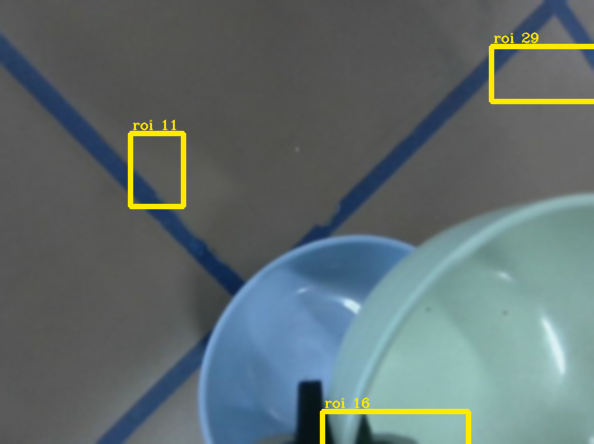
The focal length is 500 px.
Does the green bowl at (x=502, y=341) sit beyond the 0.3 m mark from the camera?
No
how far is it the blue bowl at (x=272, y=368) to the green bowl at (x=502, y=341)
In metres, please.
0.112 m
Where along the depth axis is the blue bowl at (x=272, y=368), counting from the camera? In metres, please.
0.255 m
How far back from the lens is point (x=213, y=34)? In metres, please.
0.254 m
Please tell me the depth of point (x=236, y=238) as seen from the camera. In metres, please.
0.262 m
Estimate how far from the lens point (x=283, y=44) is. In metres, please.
0.262 m
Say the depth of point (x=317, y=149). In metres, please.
0.269 m
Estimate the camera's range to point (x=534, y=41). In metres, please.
0.293 m
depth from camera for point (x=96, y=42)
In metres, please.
0.243 m
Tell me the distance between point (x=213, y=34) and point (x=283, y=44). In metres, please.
0.036 m
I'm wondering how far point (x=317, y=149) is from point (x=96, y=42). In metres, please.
0.122 m
